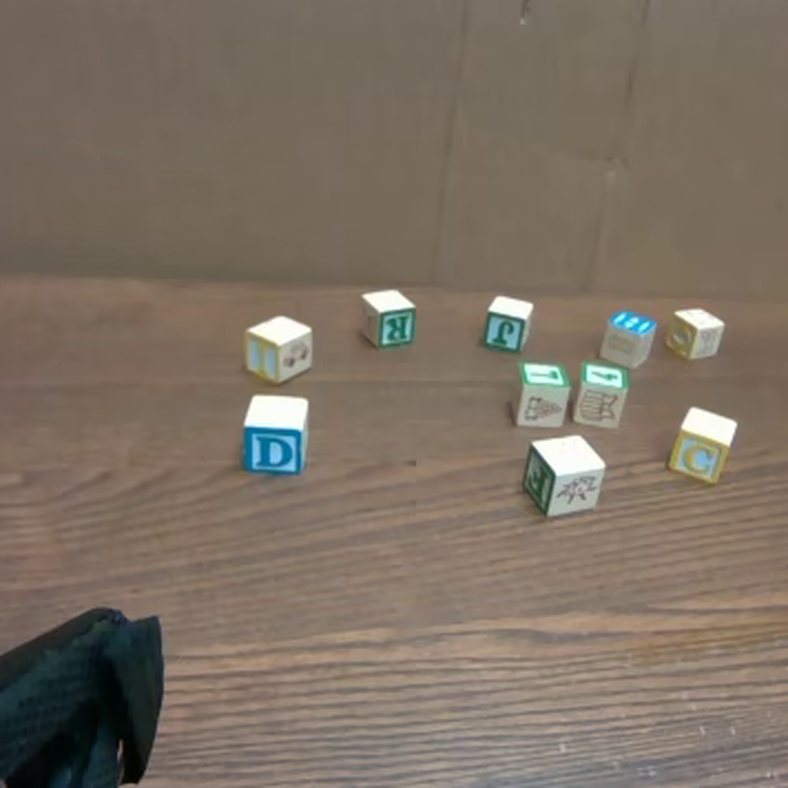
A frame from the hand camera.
Report the point-to-point distance between the cube seen at (277, 339) and the block seen at (563, 481). Measure in centimetres. Just the number.
20.2

Which is the closer of the two, the cube seen at (277, 339) or the block seen at (563, 481)?
block

Could you tell me the width of the block seen at (563, 481) (centimetres)? Just the number.
4.5

Can you estimate how wide the cube seen at (277, 339) actually is (centimetres)? Just the number.
4.0

